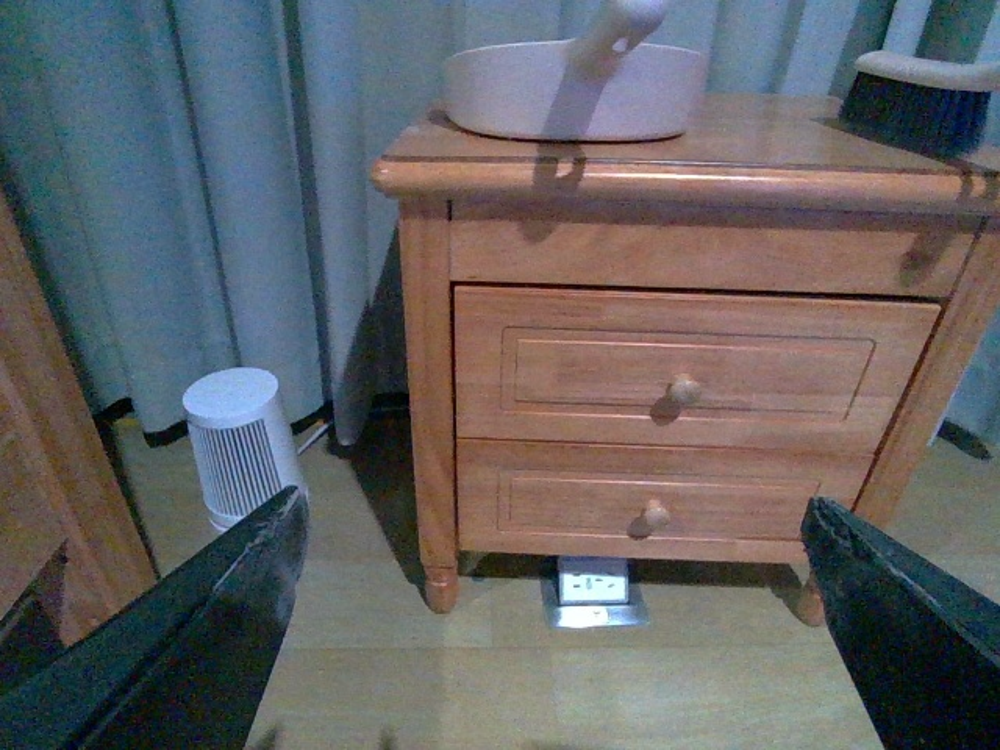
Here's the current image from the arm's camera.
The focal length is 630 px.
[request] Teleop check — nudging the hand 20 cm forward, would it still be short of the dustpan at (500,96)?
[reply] Yes.
